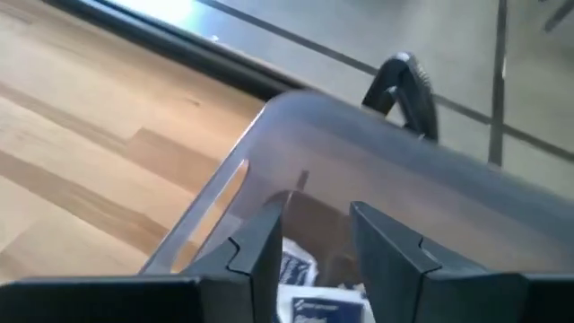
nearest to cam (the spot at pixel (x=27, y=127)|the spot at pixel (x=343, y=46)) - the spot at pixel (x=27, y=127)
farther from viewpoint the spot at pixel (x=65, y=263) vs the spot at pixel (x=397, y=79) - the spot at pixel (x=397, y=79)
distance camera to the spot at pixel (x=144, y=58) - 24.5 cm
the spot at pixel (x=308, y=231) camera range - 18.0 cm
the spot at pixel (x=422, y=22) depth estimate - 202.9 cm
